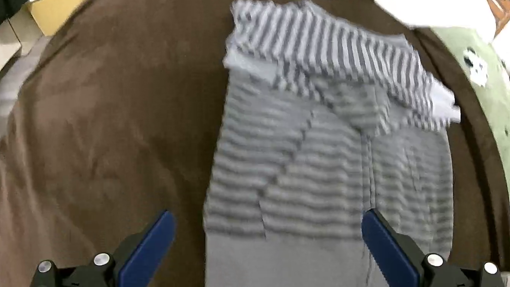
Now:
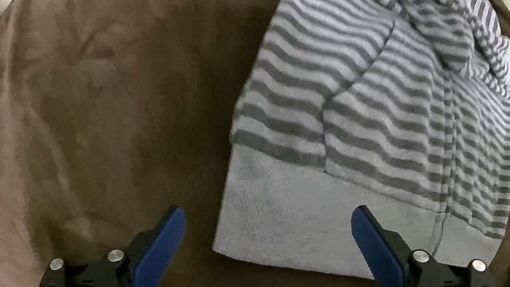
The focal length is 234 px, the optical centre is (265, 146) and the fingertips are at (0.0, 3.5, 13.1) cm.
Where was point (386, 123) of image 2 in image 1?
[307, 199]
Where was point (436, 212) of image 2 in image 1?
[362, 250]
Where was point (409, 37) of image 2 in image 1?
[325, 122]
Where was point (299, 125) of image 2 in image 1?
[244, 215]
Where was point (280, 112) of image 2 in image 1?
[231, 210]
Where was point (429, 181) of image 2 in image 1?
[351, 230]
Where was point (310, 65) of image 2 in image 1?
[246, 173]
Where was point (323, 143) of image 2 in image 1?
[262, 223]
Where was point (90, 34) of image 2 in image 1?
[94, 159]
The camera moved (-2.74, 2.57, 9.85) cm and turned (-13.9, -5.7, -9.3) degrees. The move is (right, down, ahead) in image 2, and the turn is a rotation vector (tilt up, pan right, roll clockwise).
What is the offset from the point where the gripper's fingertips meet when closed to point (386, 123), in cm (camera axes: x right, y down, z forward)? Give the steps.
Same point in image 1: (307, 199)
Lens distortion: too large to triangulate
Depth by eye ≈ 17.0 cm
Right of the camera ≈ 9.8 cm
Down from the camera ≈ -1.9 cm
From the fingertips = (right, down, depth) - fingertips = (9.8, -1.9, 17.0) - (0.0, 3.5, 13.1) = (9.8, -5.4, 3.9) cm
If I closed now, would that point be between the fingertips? no
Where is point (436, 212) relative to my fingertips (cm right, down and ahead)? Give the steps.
Same point in image 1: (362, 250)
Lens distortion: too large to triangulate
Depth by eye ≈ 16.9 cm
Right of the camera ≈ 16.0 cm
Down from the camera ≈ 6.2 cm
From the fingertips = (right, down, depth) - fingertips = (16.0, 6.2, 16.9) - (0.0, 3.5, 13.1) = (16.0, 2.7, 3.8) cm
If I closed now, would that point be between the fingertips? no
